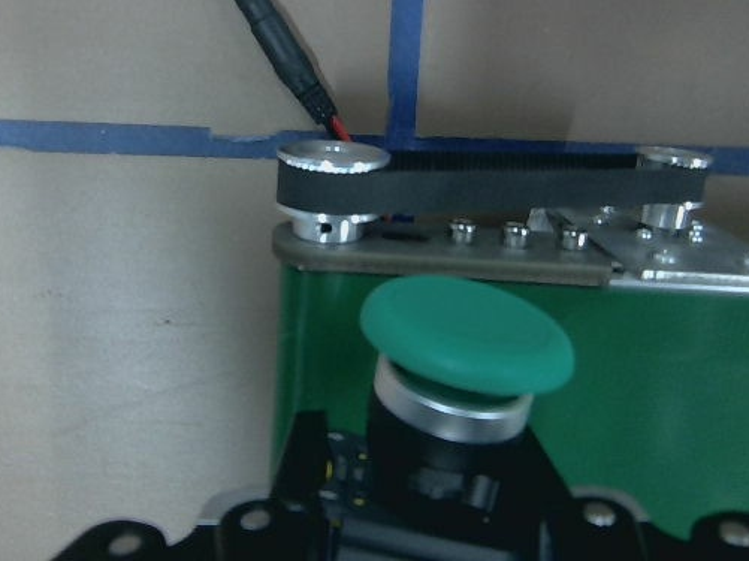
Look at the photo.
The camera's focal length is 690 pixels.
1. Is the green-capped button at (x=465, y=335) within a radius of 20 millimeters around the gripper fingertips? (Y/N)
N
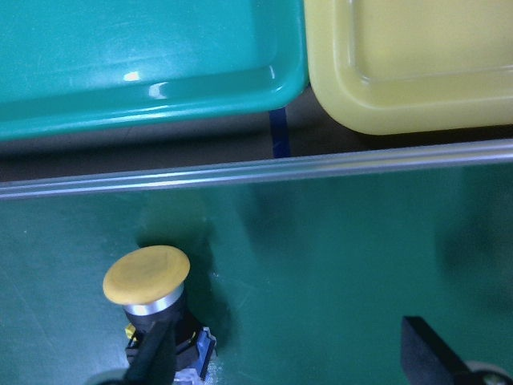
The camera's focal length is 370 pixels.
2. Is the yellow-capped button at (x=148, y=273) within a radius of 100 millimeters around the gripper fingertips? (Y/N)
Y
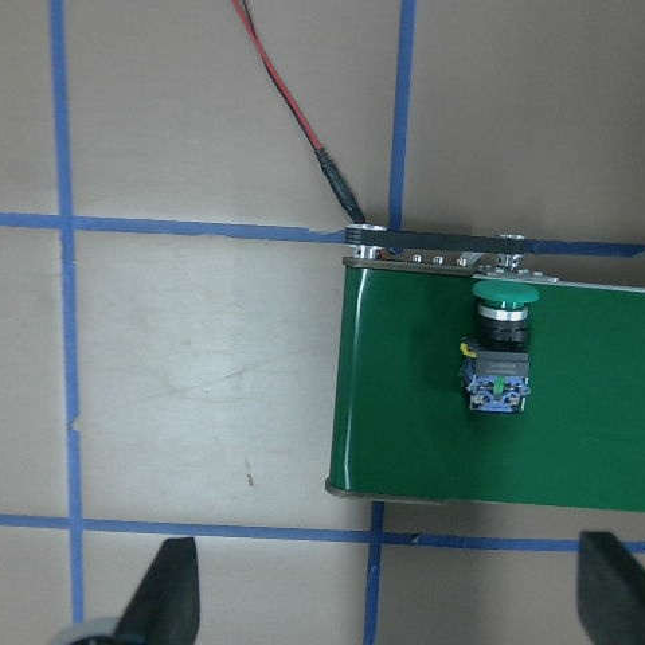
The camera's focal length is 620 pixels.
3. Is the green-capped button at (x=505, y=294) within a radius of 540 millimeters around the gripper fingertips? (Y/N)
Y
